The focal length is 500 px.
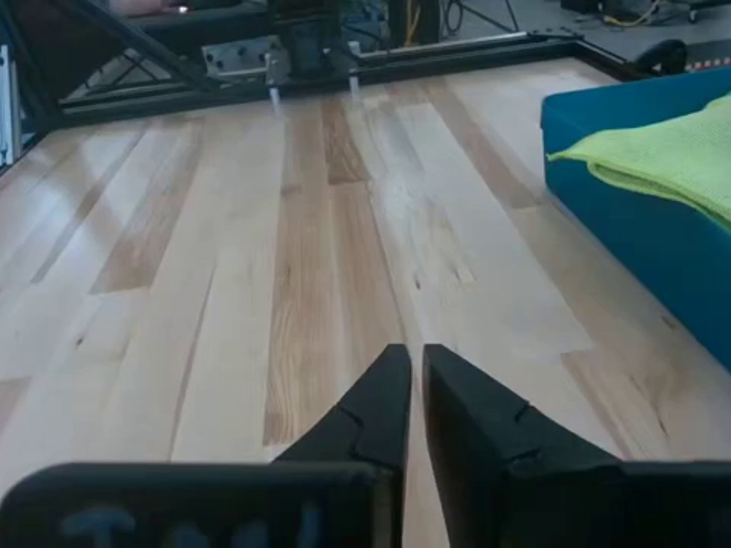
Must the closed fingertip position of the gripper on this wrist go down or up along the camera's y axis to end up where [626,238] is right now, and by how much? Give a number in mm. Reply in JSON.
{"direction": "up", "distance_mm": 41}

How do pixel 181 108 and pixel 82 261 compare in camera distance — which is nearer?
pixel 82 261

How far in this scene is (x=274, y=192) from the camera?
17.50 inches

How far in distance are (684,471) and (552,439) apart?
30 mm

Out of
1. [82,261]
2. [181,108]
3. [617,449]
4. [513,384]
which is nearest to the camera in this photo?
[617,449]

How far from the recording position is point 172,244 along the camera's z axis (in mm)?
389

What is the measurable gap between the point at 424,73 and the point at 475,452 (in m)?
0.687

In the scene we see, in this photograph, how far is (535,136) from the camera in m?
0.481

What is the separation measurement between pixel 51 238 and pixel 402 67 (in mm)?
478

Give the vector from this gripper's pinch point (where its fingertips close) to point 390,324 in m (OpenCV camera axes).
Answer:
(0.003, 0.010, 0.178)

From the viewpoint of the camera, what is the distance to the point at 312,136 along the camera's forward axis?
0.546 m

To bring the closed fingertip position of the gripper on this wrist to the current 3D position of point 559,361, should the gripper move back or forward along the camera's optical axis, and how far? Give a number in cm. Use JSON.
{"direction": "forward", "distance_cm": 14.3}

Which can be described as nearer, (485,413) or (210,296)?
(485,413)

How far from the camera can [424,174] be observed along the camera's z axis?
44.0 cm

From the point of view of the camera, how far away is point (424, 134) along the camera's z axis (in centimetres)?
51.6

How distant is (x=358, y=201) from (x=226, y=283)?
13.3 cm

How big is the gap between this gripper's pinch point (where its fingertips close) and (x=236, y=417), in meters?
0.164

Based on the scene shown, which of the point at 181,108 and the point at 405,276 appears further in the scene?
the point at 181,108

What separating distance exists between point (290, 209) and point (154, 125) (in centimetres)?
33.4

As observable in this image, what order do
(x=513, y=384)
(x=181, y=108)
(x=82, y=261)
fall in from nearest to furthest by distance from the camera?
(x=513, y=384) → (x=82, y=261) → (x=181, y=108)

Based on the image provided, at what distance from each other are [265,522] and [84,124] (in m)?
0.770

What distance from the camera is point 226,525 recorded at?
36 millimetres

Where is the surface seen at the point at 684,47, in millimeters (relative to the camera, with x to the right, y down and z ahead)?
(362, -257, 555)

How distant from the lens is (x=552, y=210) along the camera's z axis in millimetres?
367

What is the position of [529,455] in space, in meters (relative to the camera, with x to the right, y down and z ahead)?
(0.020, 0.022, 0.059)

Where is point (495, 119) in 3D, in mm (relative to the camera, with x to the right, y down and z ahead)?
(139, -165, 525)

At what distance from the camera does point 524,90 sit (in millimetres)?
591
